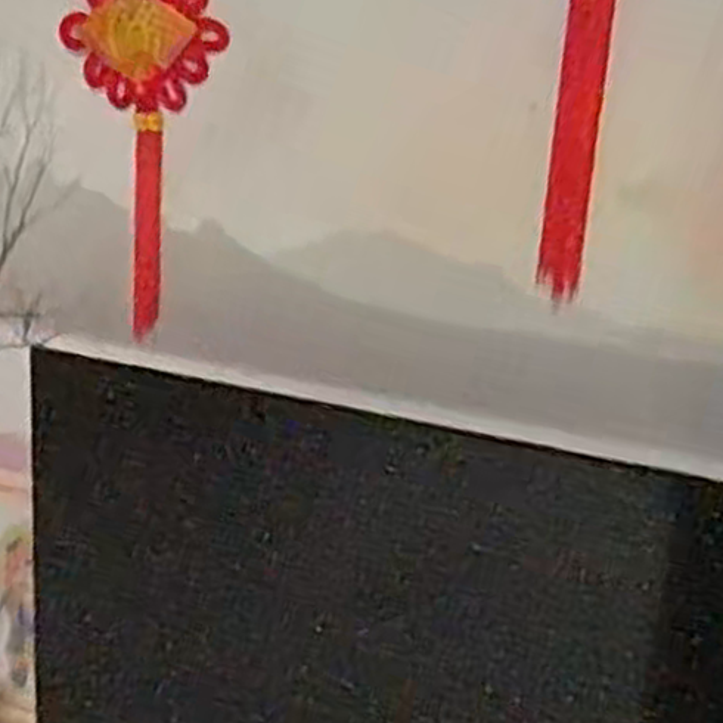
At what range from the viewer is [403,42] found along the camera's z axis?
1.294 m

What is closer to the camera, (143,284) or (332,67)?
(332,67)

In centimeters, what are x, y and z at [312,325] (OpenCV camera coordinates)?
(-6.7, -4.9, 145.9)

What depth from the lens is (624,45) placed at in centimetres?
118.1

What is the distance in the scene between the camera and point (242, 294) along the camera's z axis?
4.811ft

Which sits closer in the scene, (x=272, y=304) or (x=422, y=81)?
(x=422, y=81)

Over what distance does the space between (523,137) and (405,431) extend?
430 millimetres

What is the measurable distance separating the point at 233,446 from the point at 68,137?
1.554ft

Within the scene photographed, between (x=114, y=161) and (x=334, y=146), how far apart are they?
0.301m

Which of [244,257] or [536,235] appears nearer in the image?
[536,235]

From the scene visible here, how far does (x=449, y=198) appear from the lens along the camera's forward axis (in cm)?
134.8

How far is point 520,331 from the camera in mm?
1353

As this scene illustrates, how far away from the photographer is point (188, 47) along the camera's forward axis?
134.0 centimetres

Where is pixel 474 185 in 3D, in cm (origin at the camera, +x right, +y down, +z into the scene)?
(13.8, -21.7, 132.8)

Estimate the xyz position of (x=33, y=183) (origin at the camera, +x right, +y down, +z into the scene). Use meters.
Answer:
(-0.454, -0.246, 1.476)

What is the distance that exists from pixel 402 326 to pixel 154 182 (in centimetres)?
37.9

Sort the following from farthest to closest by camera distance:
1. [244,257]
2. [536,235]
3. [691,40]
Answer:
[244,257]
[536,235]
[691,40]

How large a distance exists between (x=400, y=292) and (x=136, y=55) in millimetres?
455

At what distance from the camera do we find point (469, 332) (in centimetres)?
139.0

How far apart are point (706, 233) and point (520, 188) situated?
0.719ft

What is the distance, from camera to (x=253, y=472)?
1485mm

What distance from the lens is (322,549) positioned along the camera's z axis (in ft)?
4.902

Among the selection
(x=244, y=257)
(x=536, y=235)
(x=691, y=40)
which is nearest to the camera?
(x=691, y=40)
